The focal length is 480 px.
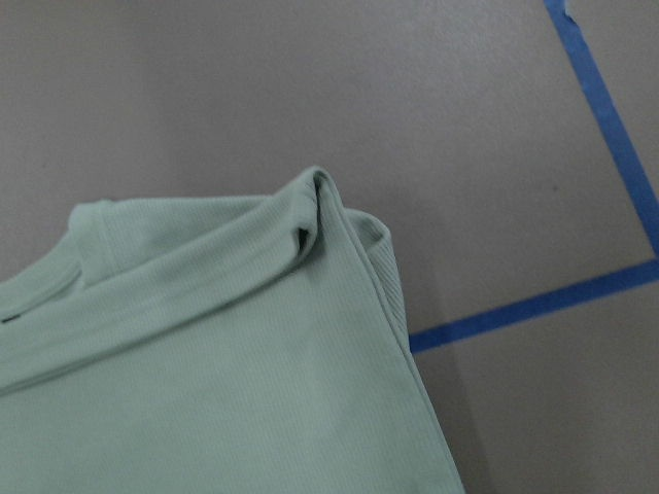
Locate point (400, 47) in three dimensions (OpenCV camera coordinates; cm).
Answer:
(3.8, -10.9, 26.2)

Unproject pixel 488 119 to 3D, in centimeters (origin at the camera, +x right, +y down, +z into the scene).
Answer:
(8.2, -6.5, 24.7)

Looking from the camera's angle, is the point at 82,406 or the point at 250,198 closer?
the point at 250,198

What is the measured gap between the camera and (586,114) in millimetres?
235

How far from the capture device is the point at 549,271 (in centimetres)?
23.3

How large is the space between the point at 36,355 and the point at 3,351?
0.028m

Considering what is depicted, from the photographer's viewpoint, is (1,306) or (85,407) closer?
(85,407)

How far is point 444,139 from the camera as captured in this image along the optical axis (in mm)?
252

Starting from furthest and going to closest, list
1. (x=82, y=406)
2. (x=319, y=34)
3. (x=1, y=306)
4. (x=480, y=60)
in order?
(x=1, y=306) > (x=82, y=406) > (x=319, y=34) > (x=480, y=60)

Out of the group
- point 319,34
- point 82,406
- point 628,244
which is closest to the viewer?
point 628,244

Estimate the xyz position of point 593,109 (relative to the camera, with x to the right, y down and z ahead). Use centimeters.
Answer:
(13.0, -6.7, 23.4)

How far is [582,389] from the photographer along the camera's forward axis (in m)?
0.224

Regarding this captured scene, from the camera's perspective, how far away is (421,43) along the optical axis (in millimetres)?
260

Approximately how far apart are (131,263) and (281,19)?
0.175m

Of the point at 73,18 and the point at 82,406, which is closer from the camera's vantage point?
the point at 82,406

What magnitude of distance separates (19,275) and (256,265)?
0.176 meters

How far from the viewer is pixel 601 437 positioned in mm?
220

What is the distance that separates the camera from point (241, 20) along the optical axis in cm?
29.2

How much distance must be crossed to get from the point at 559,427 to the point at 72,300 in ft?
0.954

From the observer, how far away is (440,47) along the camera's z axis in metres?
0.257

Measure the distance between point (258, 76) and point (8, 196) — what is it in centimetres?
19.9

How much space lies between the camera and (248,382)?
0.265 metres

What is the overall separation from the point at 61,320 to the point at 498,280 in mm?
269
